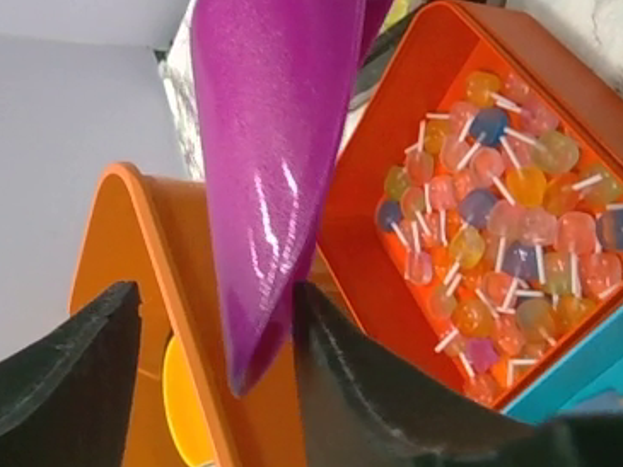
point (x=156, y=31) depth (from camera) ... 88.1 cm.
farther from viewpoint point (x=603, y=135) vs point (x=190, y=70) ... Point (x=190, y=70).
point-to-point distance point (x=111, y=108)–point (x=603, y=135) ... 65.8 cm.
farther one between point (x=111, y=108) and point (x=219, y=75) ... Point (x=111, y=108).
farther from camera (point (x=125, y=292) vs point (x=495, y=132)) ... Point (x=495, y=132).
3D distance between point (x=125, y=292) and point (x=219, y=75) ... 5.0 cm.
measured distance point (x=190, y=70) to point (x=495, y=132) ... 48.4 cm.
